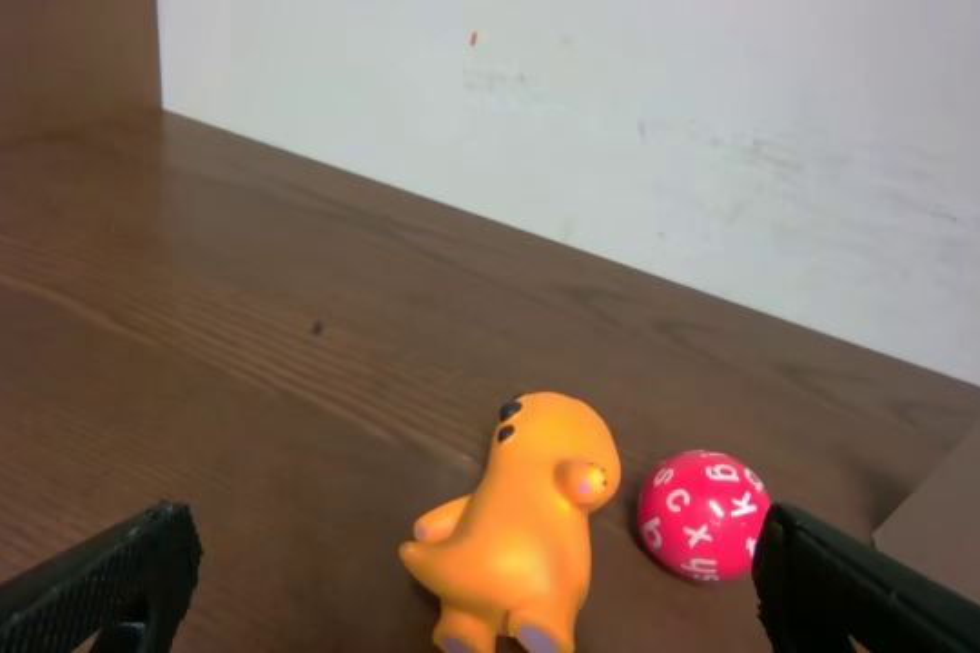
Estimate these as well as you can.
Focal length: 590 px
To give the orange toy more sideways clearance from the ball, which way should the orange toy be slid in the image, left or right? -> Left
Would the claim 'the orange toy sits to the left of the ball from the camera's view' be a mistake? -> No
